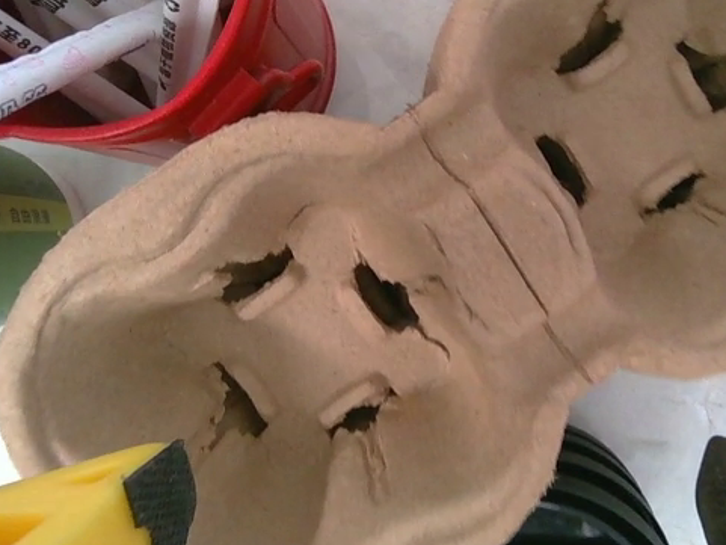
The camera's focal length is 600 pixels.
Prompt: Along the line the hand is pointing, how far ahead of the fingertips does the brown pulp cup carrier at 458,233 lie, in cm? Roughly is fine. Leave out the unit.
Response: 4

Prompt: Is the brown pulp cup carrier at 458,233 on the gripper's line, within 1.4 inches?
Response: yes

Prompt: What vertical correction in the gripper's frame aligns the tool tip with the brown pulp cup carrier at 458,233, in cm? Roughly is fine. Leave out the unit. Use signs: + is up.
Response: 2

